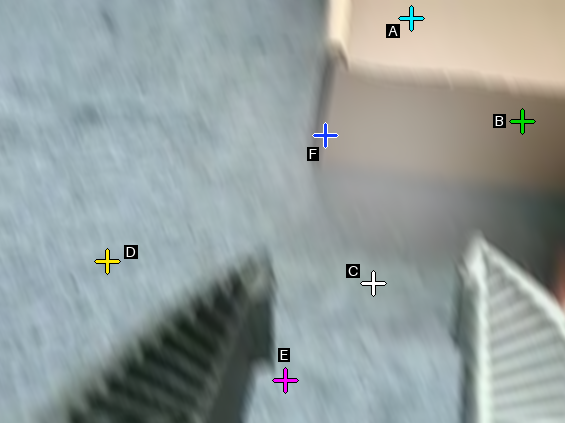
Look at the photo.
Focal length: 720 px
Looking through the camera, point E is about 17.9 cm away.
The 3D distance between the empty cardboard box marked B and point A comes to 7.6 cm.
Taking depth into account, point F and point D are 6.6 cm apart.
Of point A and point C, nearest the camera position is point C.
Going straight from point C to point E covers 3.4 cm.
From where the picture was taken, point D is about 19.2 cm away.
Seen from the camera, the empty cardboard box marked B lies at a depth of 17.4 cm.
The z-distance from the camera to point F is 19.1 cm.
